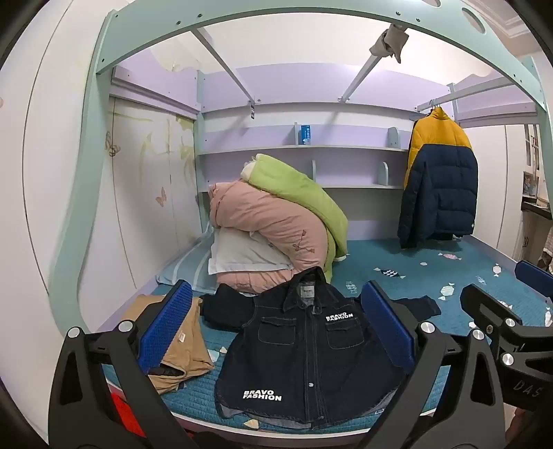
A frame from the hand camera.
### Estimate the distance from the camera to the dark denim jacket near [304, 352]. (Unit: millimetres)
519 millimetres

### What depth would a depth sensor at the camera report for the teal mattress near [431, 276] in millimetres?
815 millimetres

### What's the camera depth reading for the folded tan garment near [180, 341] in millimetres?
409 millimetres

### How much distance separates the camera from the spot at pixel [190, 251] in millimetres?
1019 millimetres

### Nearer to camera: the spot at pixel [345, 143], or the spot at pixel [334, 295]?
the spot at pixel [334, 295]

